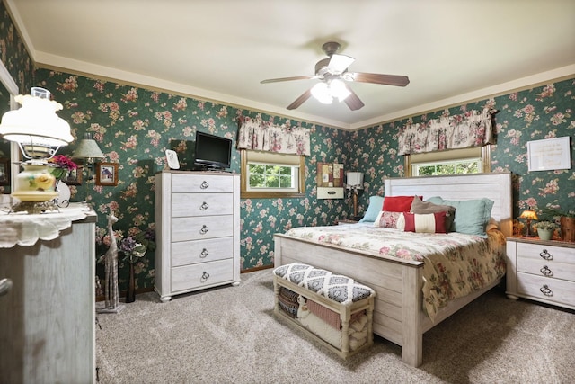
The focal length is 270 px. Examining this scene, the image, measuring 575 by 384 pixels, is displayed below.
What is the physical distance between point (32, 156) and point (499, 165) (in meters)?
4.35

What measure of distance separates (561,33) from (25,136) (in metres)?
3.79

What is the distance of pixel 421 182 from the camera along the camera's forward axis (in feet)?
12.7

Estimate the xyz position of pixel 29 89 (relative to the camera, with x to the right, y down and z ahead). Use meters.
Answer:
(-2.34, -0.93, 2.42)

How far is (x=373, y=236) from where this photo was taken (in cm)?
251

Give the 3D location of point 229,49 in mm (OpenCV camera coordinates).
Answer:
(-536, -1320, 2465)

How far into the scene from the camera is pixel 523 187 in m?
3.12

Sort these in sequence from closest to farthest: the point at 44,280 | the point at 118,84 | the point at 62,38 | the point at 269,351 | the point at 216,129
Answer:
the point at 44,280 < the point at 269,351 < the point at 62,38 < the point at 118,84 < the point at 216,129

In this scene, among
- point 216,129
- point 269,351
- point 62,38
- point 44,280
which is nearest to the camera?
point 44,280

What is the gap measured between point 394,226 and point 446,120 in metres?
1.78

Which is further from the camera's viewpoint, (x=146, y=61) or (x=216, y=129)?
(x=216, y=129)

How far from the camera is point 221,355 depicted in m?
1.85

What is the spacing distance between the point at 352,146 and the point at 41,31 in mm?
4392

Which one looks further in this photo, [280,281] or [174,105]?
[174,105]

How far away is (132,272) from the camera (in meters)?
2.83

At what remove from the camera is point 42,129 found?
118 centimetres

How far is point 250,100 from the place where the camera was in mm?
3859

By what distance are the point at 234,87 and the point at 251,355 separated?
9.65 ft

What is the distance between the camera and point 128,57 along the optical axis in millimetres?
2637

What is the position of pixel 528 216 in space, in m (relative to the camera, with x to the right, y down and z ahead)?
(2.59, 0.26, 2.86)

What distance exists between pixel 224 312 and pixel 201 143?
188cm

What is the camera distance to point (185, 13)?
197 cm

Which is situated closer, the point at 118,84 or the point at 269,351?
the point at 269,351
